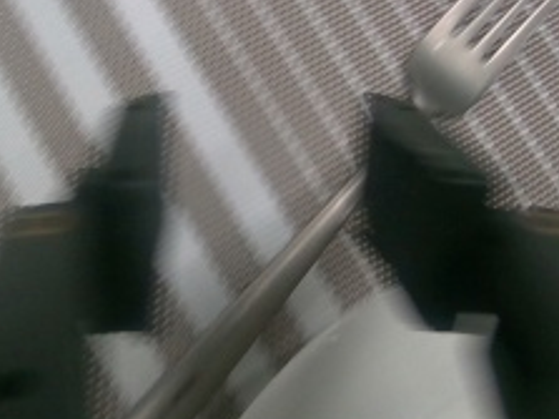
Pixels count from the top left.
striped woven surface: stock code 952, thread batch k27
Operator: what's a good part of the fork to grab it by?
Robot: the middle of its handle
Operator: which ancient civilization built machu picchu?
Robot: the inca built it in the 15th century.
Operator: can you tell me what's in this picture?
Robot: a metal fork lies on a striped woven surface next to part of something white, with dark blurry gripper fingers on both sides.
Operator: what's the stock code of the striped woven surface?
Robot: 952
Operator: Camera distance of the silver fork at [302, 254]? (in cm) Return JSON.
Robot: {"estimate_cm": 14}
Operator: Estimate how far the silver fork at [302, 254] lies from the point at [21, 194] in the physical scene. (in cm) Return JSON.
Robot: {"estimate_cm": 7}
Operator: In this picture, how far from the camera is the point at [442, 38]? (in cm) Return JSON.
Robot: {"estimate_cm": 16}
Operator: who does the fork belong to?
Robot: i can't tell that from the photo.
